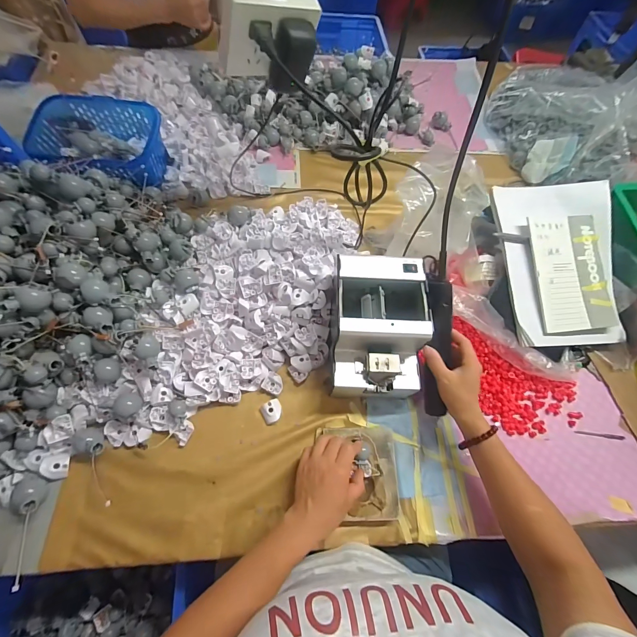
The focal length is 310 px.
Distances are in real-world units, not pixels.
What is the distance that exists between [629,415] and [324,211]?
2.210 ft

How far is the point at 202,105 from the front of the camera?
0.750m

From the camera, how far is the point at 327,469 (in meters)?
0.397

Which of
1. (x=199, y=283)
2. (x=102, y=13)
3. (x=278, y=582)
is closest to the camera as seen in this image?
(x=278, y=582)

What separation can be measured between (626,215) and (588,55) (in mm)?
950

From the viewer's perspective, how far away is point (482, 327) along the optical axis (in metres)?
0.515

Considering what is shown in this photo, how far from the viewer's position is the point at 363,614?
26.1 cm

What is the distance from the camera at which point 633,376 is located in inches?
23.28

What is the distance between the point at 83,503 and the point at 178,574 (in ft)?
0.756

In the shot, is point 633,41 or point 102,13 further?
point 633,41

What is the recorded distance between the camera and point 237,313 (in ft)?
1.677

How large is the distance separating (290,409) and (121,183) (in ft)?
1.673

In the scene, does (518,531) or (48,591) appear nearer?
(518,531)

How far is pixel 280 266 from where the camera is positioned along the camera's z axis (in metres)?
0.507

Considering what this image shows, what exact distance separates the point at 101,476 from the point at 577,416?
0.765m

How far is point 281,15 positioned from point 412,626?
0.646 metres

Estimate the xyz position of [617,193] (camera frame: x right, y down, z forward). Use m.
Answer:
(0.612, -0.259, 0.644)

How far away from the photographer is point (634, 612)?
30.55 inches

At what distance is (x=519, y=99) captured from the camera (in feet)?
2.799

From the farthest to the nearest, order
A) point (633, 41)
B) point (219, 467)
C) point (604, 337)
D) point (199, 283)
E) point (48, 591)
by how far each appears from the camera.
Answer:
point (633, 41) → point (48, 591) → point (604, 337) → point (199, 283) → point (219, 467)

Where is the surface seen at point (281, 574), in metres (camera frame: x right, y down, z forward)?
(-0.041, 0.277, 0.342)

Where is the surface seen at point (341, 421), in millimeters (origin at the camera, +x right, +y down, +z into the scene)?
(35, 162, 497)

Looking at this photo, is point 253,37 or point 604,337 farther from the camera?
point 604,337
